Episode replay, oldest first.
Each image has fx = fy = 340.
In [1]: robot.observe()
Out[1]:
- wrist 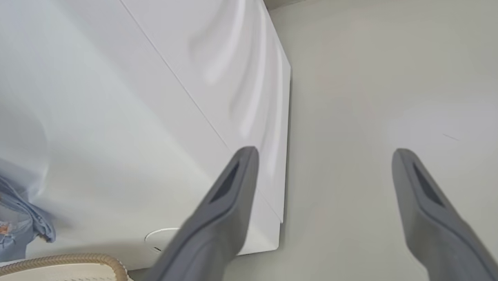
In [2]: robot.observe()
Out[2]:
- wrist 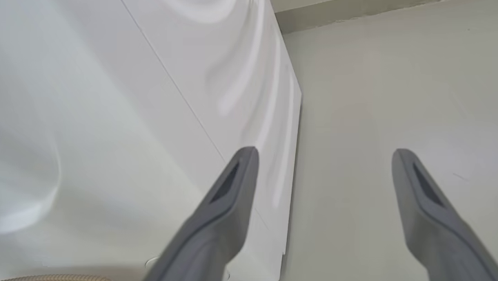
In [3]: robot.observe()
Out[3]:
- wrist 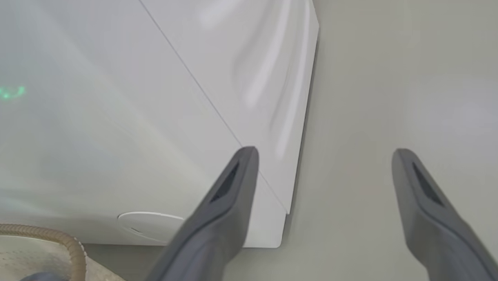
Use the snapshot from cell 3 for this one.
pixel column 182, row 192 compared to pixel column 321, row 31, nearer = pixel column 182, row 192
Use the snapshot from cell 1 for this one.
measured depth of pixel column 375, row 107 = 0.583m
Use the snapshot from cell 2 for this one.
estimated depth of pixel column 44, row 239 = 0.465m
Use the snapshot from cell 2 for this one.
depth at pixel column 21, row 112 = 0.326m
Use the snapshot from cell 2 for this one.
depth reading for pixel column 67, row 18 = 0.224m
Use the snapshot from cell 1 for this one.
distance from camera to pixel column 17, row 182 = 0.427m
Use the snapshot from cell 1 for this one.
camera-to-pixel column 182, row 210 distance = 0.420m
